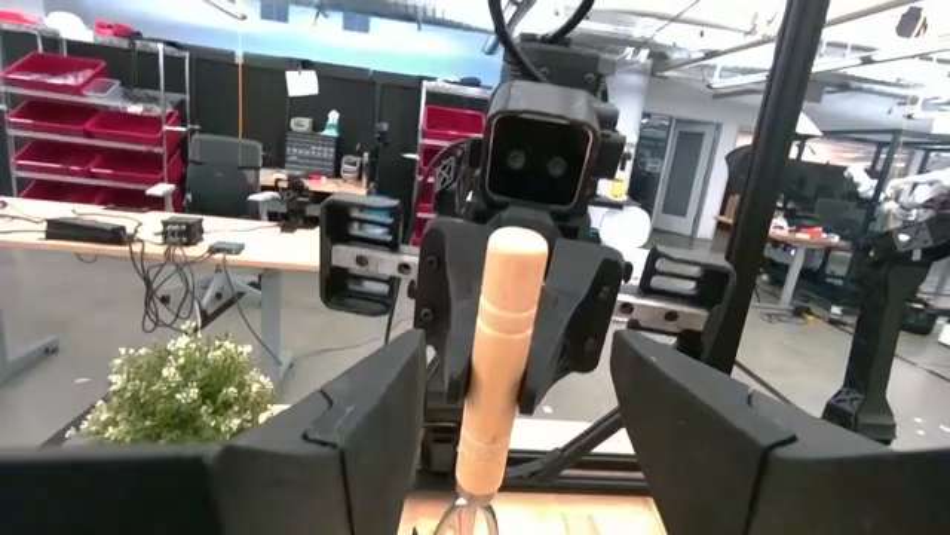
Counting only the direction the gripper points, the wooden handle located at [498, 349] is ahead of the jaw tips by 26 mm.
